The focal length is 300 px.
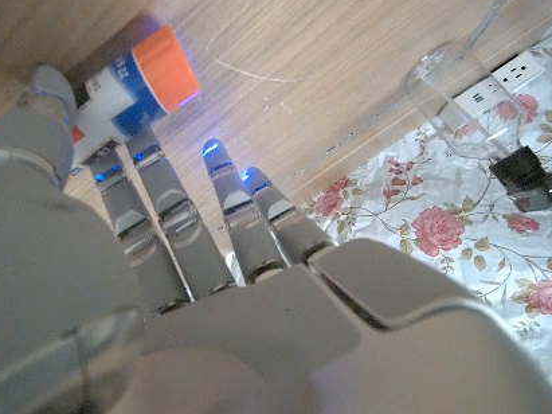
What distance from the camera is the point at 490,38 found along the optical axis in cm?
44.3

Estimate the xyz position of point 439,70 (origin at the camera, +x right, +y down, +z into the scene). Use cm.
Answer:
(16.9, -13.4, 37.1)

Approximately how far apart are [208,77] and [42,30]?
8.8cm

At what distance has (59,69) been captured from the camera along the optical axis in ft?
0.354

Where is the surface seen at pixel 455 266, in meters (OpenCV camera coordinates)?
(0.308, 0.099, 0.615)

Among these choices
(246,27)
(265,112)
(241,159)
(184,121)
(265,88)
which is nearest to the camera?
(246,27)

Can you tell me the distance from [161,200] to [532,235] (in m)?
0.670

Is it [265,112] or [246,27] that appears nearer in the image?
[246,27]

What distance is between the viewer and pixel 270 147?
31.3 cm

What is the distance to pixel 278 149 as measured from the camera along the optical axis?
0.333 m

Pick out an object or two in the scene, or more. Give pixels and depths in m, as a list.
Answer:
- bottle (468, 104): 0.347 m
- orange cap (155, 71): 0.107 m

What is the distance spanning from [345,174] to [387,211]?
107 millimetres

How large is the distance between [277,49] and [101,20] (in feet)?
0.356

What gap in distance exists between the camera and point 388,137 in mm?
613

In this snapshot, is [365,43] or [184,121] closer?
[184,121]

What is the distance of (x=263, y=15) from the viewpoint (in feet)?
0.522

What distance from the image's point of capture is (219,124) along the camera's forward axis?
21.7 centimetres

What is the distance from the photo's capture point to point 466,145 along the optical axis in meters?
0.359
